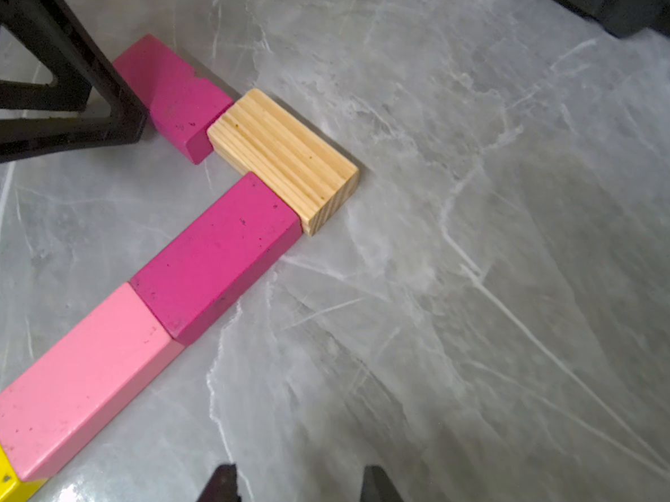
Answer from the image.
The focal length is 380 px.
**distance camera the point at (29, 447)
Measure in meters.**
roughly 0.111 m

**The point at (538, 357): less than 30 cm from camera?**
yes

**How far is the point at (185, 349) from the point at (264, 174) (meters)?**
roughly 0.070 m

